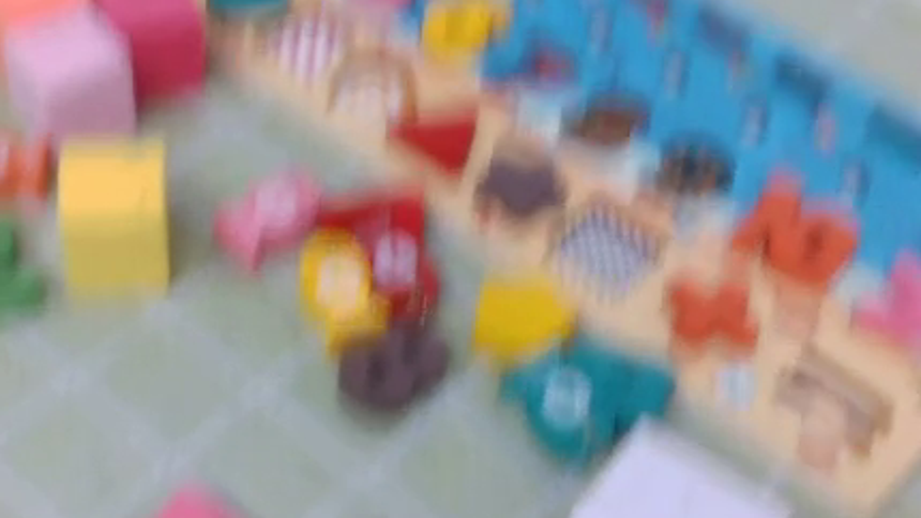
is the yellow cube located at (110, 180) thinner than 0.08 meters across
True or false?
Answer:
true
How long is the yellow cube located at (110, 180), measured along its longest visible side? Answer in m.
Answer:
around 0.054 meters
